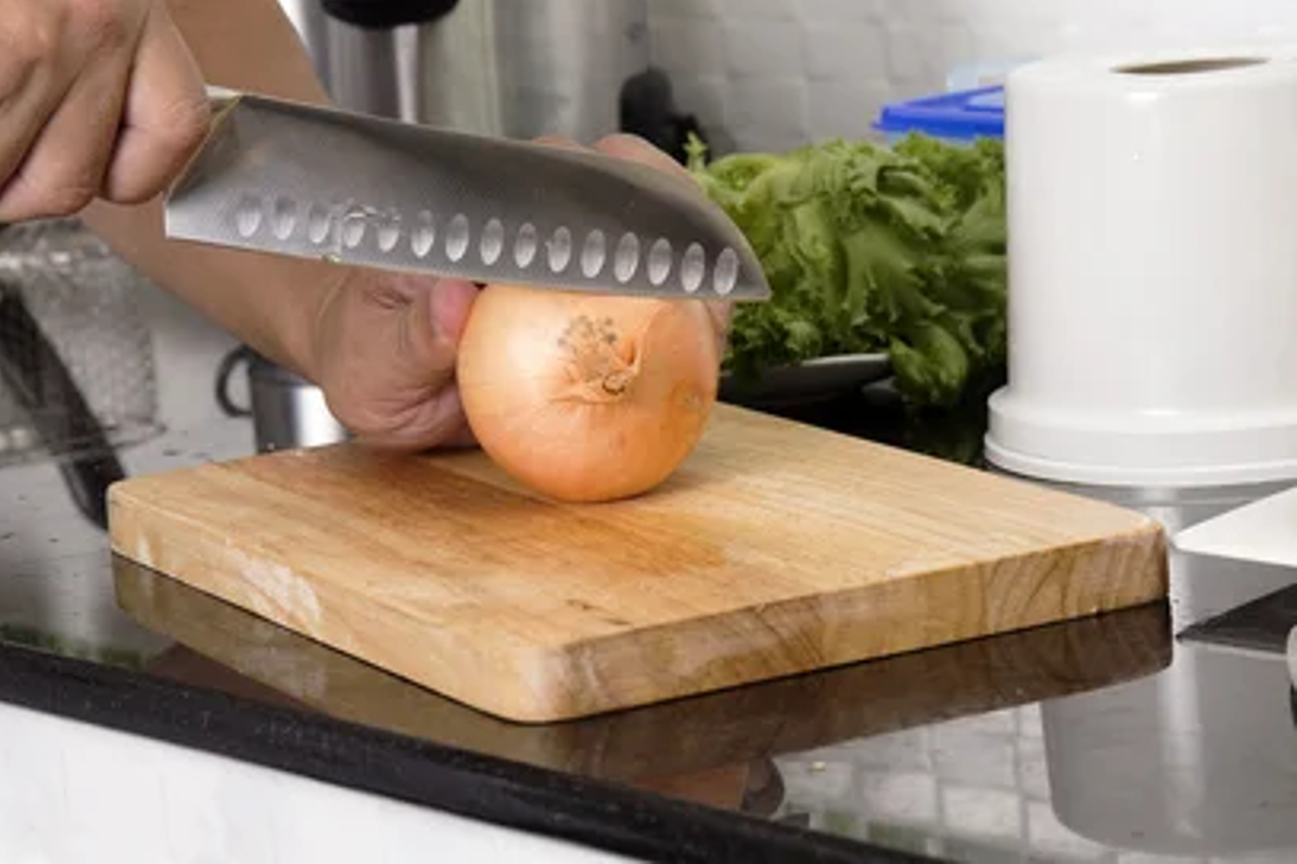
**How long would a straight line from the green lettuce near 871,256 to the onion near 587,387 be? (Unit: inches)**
9.7 in

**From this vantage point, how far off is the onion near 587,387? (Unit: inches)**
63.8 in

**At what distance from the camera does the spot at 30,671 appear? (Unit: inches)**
63.4 in

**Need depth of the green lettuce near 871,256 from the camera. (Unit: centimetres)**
182.9 cm

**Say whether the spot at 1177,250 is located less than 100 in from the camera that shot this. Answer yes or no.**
yes

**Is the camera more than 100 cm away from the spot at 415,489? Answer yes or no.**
yes

